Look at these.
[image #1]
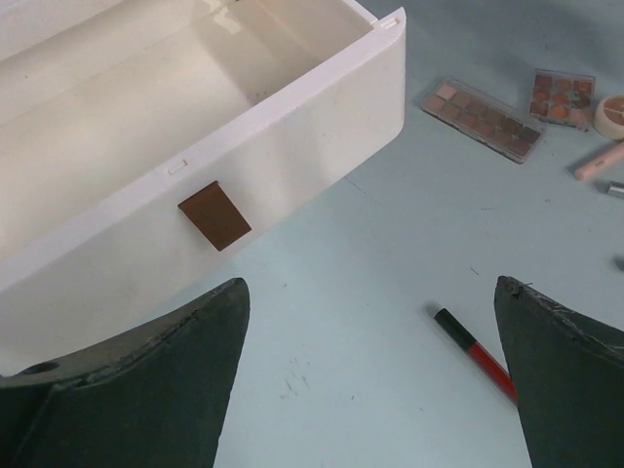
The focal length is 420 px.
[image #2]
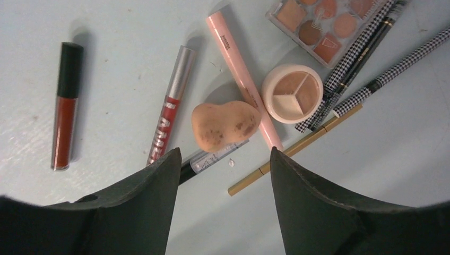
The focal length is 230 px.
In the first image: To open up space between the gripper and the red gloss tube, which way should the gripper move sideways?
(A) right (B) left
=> B
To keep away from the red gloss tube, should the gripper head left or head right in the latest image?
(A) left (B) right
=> B
